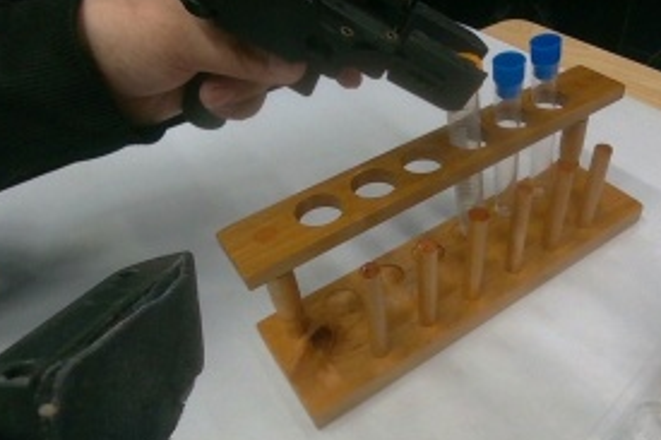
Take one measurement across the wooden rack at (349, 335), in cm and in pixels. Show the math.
True size ≈ 20.8 cm
Opposite edges: (260, 332), (606, 170)
Apparent size = sqrt((606 - 260)^2 + (332 - 170)^2) = 382 px
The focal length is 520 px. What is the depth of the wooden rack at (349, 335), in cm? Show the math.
Distance = focal length * true size / apparent size = 520 * 20.8 / 382 = 28.3 cm
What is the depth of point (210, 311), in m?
0.31
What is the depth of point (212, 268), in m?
0.34
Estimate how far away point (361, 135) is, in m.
0.44
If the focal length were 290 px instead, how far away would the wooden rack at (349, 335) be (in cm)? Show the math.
Distance = focal length * true size / apparent size = 290 * 20.8 / 382 = 15.8 cm
